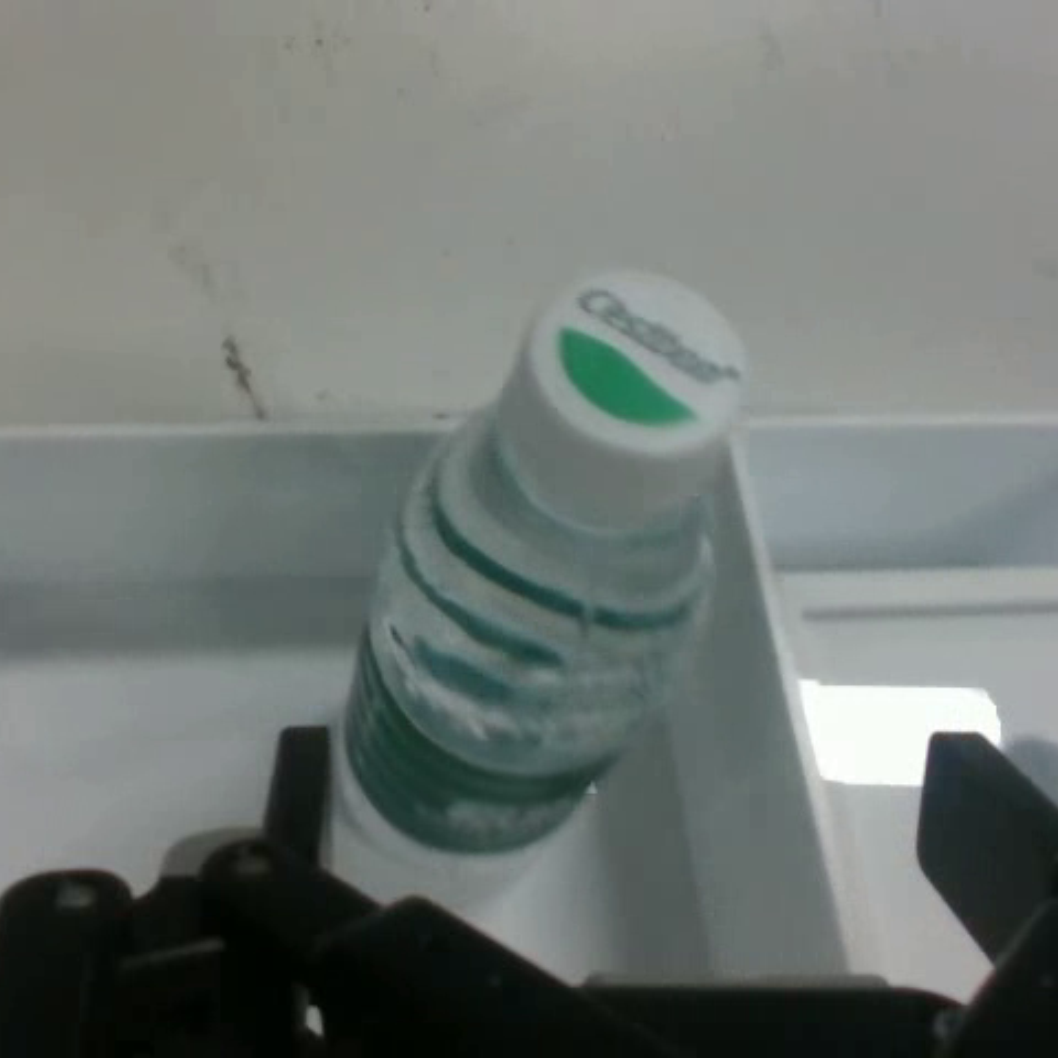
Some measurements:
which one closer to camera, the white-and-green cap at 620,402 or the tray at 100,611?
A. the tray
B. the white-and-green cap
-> B. the white-and-green cap
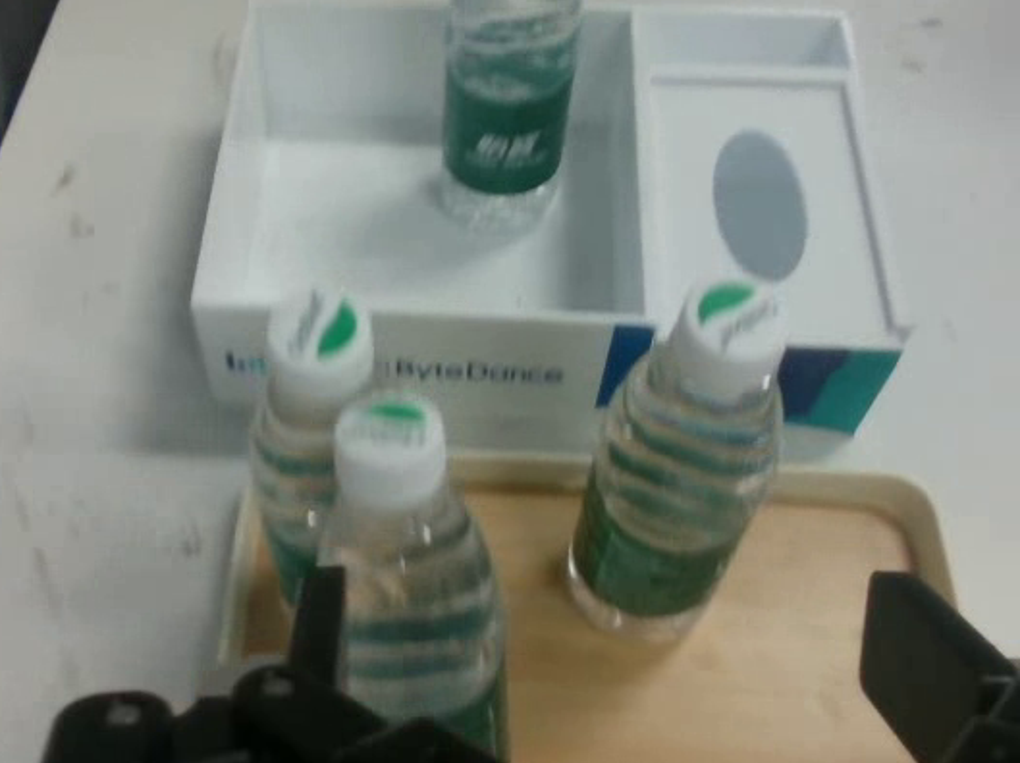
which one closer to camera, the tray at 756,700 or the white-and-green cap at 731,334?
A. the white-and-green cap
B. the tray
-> A. the white-and-green cap
